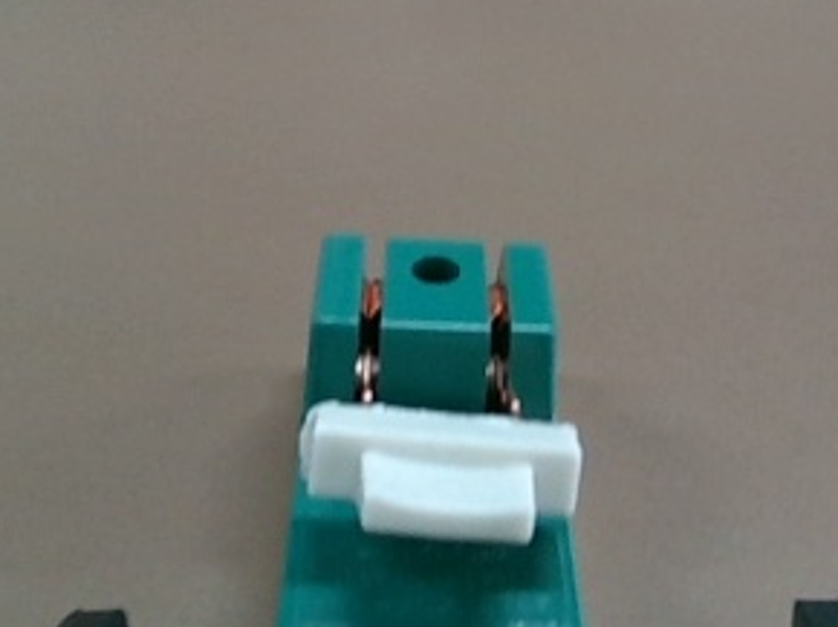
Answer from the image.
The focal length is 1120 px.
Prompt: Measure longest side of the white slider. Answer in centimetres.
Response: 3.7

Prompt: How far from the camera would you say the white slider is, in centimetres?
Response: 14.6

